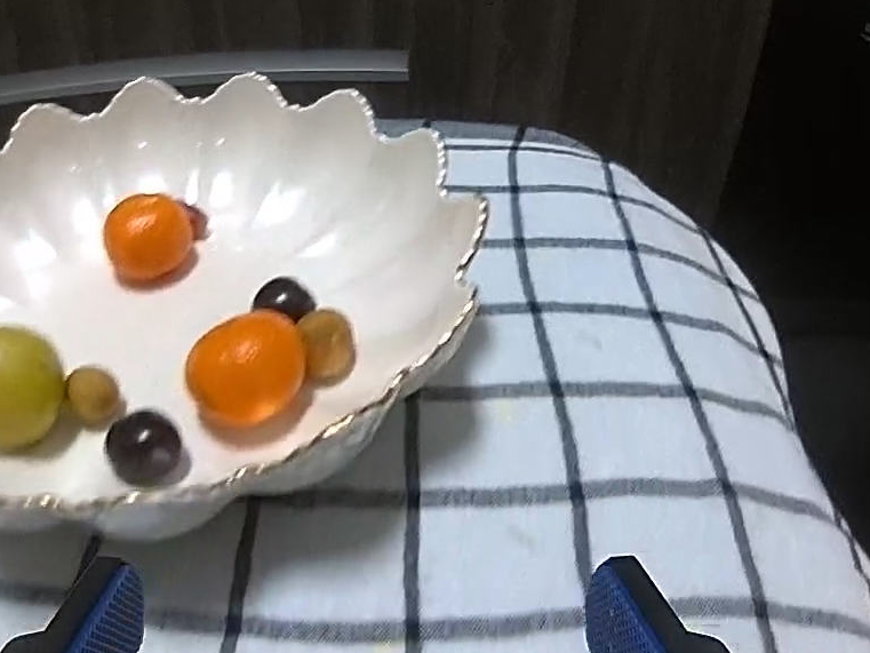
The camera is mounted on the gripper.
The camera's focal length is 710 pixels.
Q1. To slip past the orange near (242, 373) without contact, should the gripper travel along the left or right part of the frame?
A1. right

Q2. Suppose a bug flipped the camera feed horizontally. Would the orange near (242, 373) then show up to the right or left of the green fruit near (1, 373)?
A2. left

